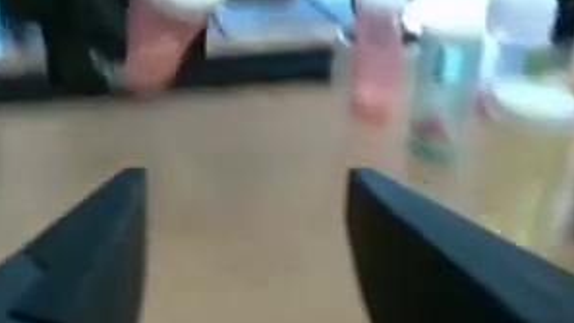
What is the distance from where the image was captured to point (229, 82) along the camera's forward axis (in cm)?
69.8

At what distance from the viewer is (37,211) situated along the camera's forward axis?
24.0 cm

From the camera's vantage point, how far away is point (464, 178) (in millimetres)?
283

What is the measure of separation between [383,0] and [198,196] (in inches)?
5.14

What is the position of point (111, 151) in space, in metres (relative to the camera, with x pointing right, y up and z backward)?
(-0.081, 0.004, -0.283)

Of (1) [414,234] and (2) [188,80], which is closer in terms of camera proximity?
(1) [414,234]

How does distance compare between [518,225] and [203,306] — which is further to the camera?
[518,225]

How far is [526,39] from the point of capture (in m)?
0.313

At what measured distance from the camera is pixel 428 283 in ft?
0.274

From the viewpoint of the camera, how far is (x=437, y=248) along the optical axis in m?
0.080

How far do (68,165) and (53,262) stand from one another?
0.702ft

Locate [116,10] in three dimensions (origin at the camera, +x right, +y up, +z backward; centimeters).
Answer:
(-5.5, 4.8, -19.3)

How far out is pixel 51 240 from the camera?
0.074m

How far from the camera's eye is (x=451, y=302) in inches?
3.09

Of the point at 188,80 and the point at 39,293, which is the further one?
the point at 188,80

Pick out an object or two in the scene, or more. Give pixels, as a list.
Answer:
- held bottle [167, 2]

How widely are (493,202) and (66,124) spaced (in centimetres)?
19.8

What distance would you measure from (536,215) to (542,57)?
12.5 centimetres
